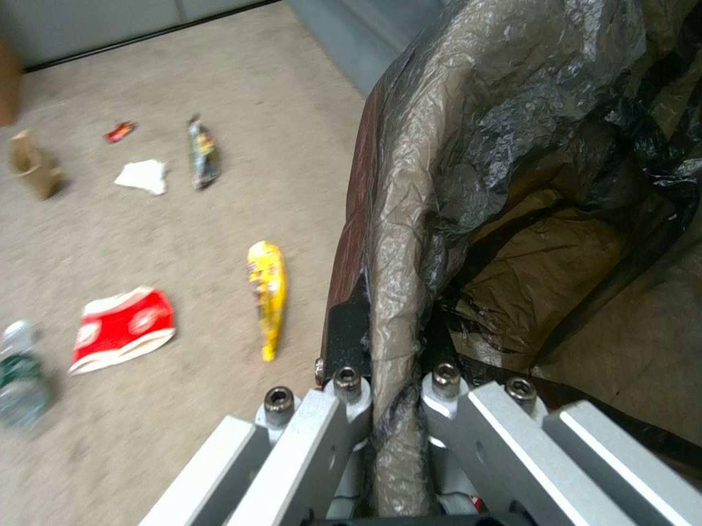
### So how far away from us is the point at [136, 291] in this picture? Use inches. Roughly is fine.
I'd say 22 in.

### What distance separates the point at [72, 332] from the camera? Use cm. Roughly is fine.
53 cm, roughly.

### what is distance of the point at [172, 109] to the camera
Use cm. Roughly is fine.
About 89 cm.

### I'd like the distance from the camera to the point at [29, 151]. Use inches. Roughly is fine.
29 in.

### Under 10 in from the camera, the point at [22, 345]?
No

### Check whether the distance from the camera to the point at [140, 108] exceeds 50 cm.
Yes

